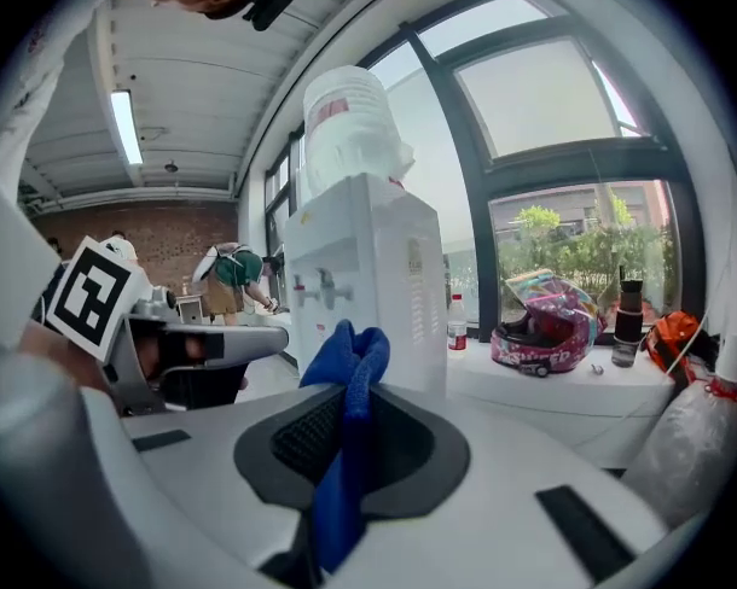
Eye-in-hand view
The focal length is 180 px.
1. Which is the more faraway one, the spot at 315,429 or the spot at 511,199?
The spot at 511,199, it's more distant.
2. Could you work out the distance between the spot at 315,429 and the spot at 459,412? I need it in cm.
Somewhere around 6.6 centimetres.
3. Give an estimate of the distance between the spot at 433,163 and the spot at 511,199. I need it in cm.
That's roughly 42.5 centimetres.
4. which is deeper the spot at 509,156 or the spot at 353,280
the spot at 509,156
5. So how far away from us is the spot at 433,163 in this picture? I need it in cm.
79.2 centimetres from the camera.
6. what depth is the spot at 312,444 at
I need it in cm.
Its depth is about 6.9 centimetres.
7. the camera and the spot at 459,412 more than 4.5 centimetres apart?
yep
